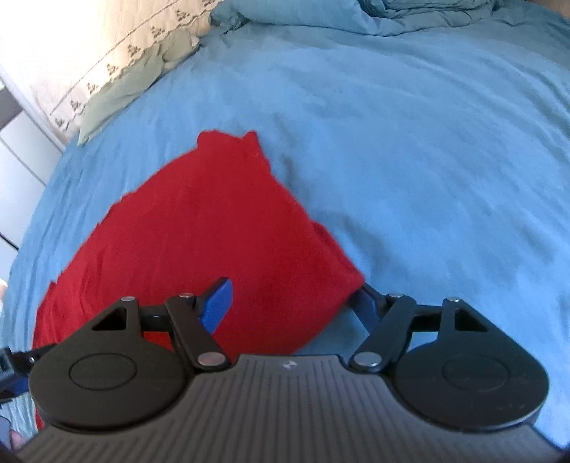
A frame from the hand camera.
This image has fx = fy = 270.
pixel x=217, y=41 camera range = 0.74 m
pixel x=499, y=116 camera range = 0.14 m
pixel x=472, y=211 camera range = 0.12 m
pixel x=158, y=315 camera range = 0.08 m
pixel x=160, y=271 camera range = 0.18 m
pixel x=89, y=70 camera range = 0.94 m
